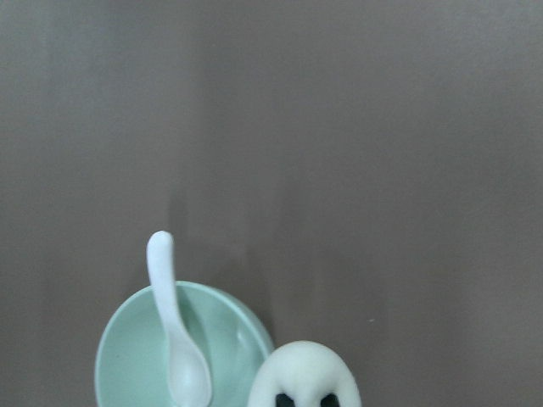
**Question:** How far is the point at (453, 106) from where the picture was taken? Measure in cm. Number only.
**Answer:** 26.9

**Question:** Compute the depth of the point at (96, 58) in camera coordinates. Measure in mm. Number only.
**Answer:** 370

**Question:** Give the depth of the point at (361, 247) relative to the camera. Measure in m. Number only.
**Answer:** 0.280

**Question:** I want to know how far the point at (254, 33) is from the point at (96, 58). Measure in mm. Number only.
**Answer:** 160

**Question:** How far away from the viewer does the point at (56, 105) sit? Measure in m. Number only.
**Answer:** 0.381

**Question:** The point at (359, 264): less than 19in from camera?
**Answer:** yes

